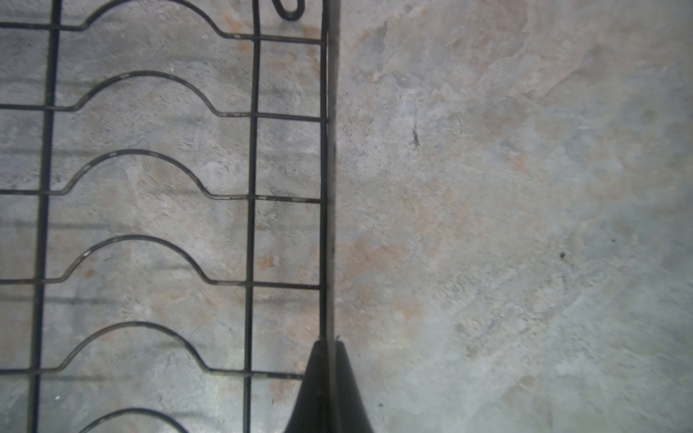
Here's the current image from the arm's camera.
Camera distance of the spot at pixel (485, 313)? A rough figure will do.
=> 13 centimetres
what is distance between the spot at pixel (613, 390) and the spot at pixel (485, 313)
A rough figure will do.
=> 8 centimetres
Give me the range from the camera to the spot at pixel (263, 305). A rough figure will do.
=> 13 centimetres
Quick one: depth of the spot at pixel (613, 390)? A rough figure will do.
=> 13 centimetres
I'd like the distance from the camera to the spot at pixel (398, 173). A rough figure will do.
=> 14 centimetres
